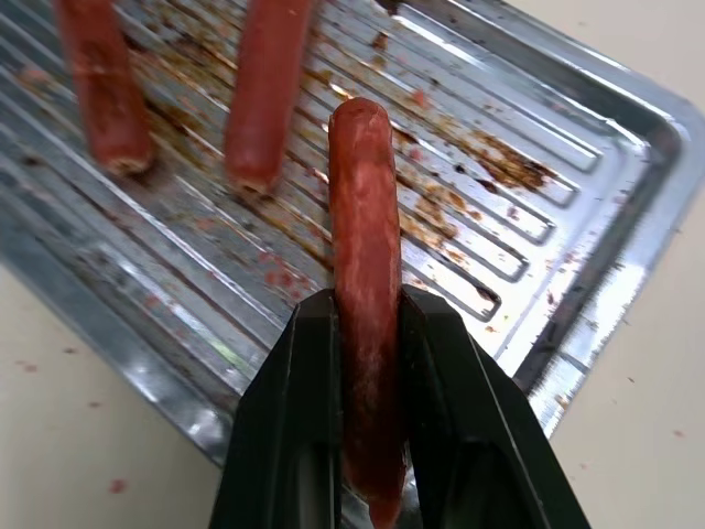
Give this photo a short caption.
Gripper holding a sausage over a tray
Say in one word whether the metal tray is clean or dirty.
Dirty
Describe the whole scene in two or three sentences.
A dark two-fingered gripper holds a reddish sausage above a ridged metal tray. Two more sausages lie on the tray, which is marked with brown stains and crumbs. The tray rests on a pale surface with a few small reddish bits scattered on it.
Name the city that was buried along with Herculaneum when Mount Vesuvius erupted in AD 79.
The city of Pompeii was buried in that eruption.
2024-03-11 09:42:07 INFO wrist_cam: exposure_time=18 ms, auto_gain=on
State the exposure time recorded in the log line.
The exposure time recorded is 18 ms.
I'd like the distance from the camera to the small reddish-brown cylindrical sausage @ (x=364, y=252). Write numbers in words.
Nine centimetres
